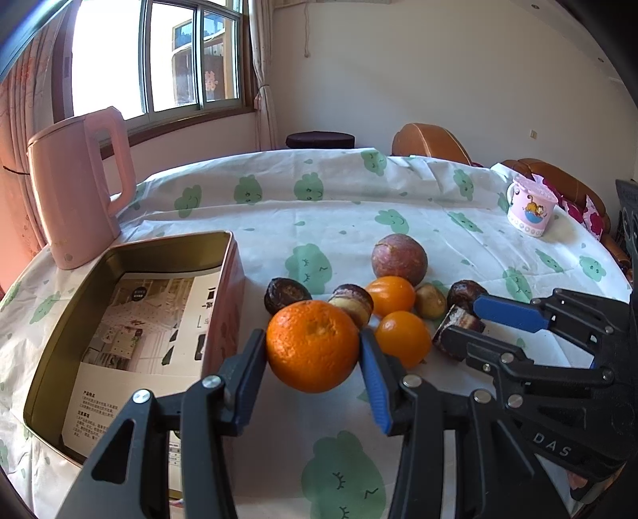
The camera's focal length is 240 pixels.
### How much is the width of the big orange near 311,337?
4.1 centimetres

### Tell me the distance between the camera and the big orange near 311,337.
10.1 centimetres

